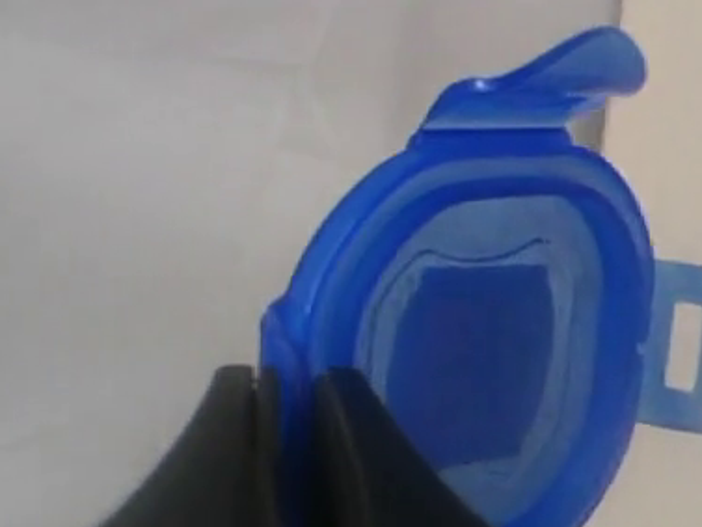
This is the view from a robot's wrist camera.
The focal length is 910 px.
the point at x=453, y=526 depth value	8.0 centimeters
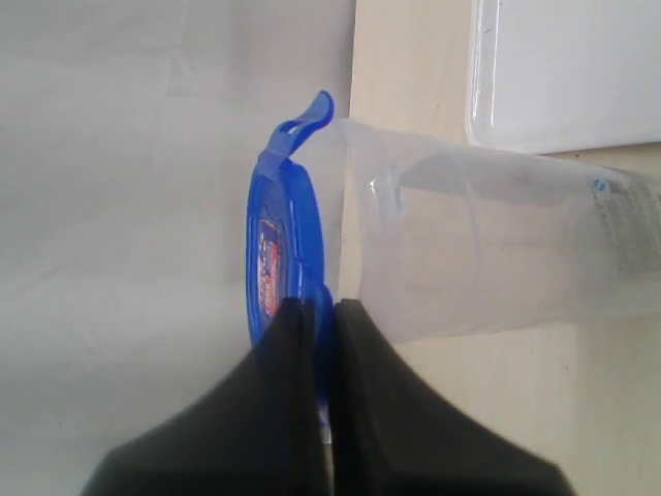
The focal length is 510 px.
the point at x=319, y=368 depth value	9.9 centimeters
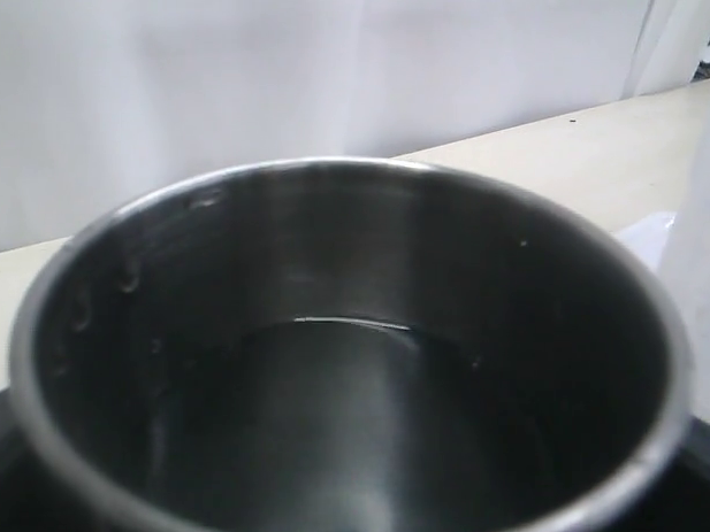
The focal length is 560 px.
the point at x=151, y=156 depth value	38.5 centimeters
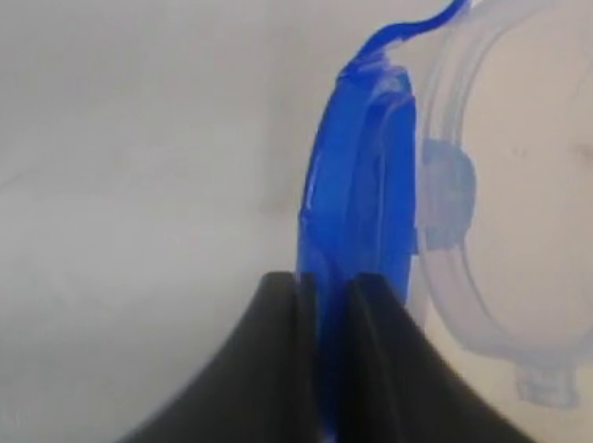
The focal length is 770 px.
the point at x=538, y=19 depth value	41.8 centimeters
